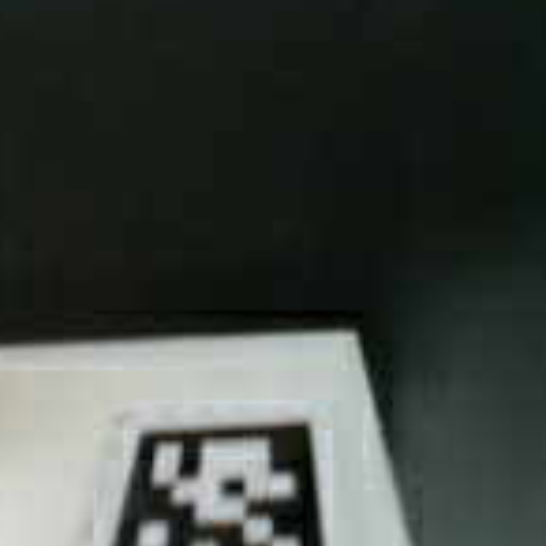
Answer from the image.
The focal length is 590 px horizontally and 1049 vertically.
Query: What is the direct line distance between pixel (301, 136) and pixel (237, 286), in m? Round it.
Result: 0.02
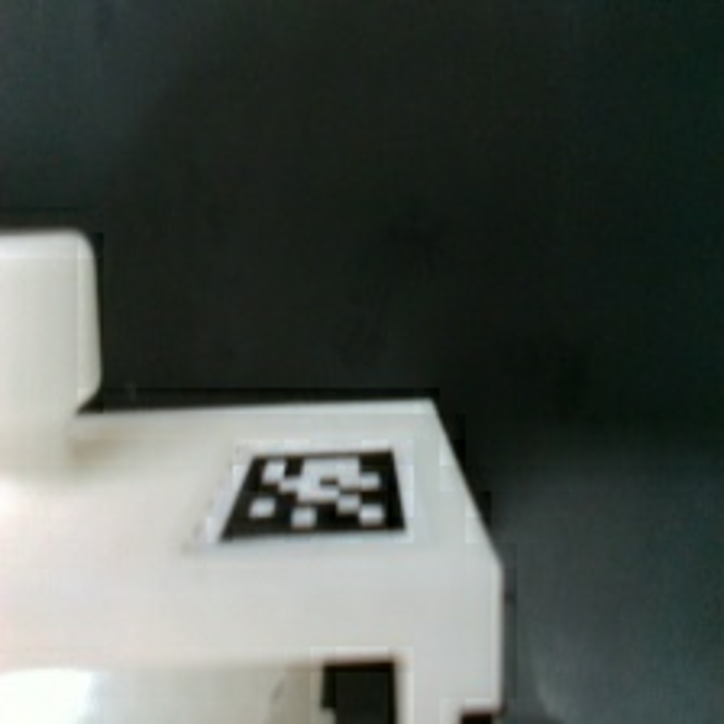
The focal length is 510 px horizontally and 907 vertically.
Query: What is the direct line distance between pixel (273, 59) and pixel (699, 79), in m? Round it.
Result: 0.07
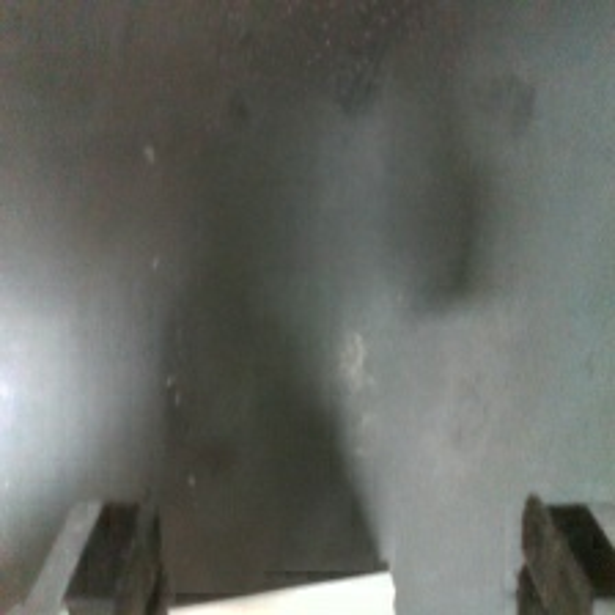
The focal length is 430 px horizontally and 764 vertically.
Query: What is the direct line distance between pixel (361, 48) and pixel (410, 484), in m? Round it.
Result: 0.06
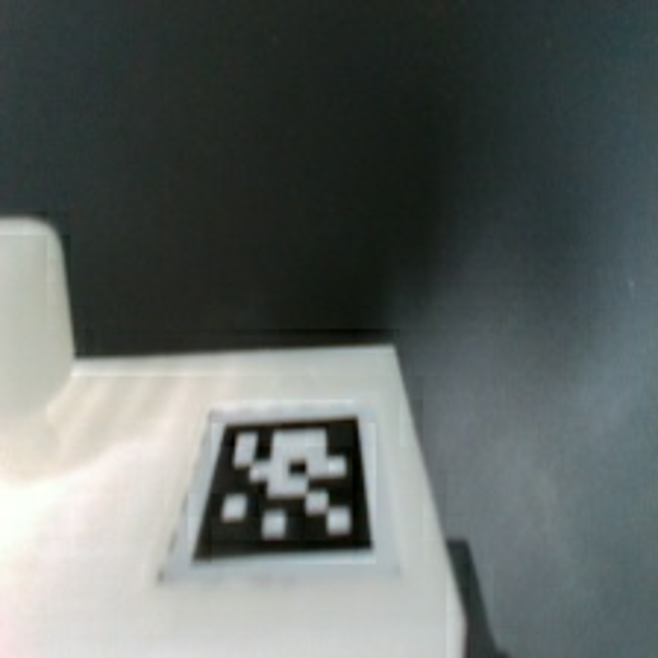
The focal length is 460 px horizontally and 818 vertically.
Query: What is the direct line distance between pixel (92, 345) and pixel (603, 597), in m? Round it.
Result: 0.12
